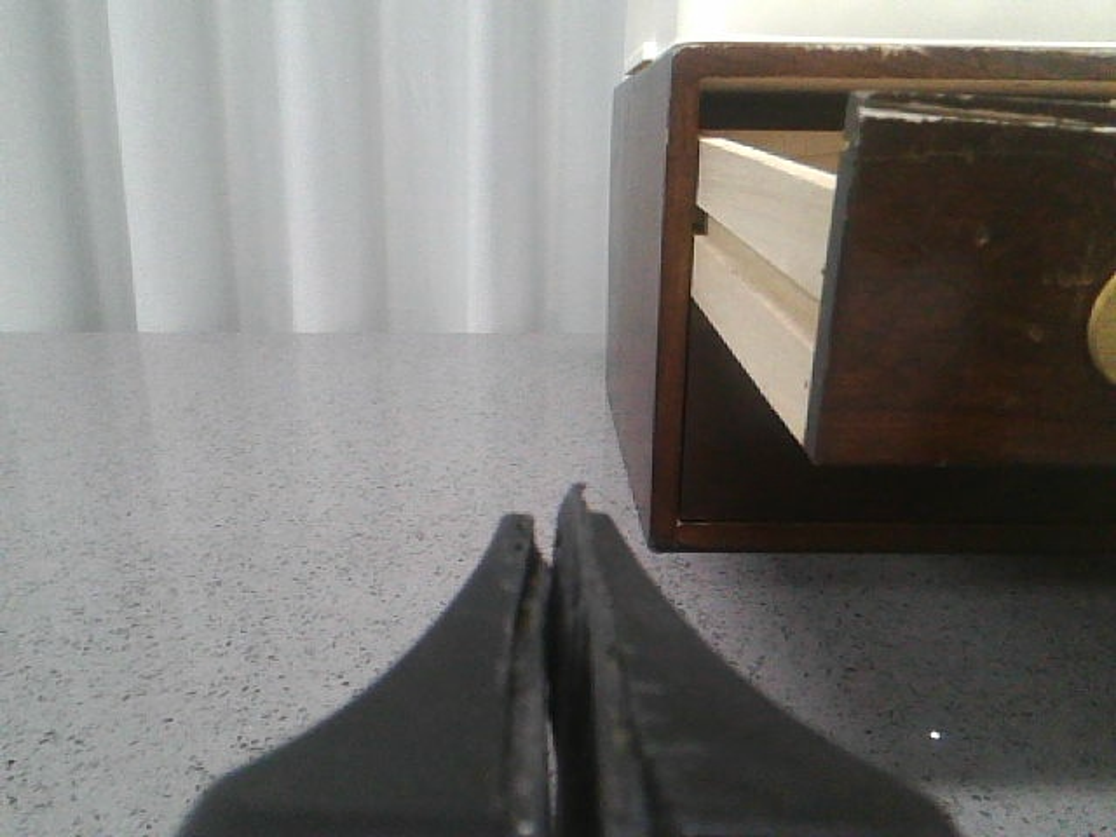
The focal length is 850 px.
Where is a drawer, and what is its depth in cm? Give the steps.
Position in the image: (904, 269)
Edge pixels: (903, 95), (903, 464)
Apparent size = 464 - 95 = 369 px
Actual size ≈ 7.9 cm
Distance from the camera = focal length · actual size / apparent size = 850 · 7.9 / 369 = 18.2 cm
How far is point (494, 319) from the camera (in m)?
0.808
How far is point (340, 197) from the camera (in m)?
0.764
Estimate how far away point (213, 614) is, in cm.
33.0
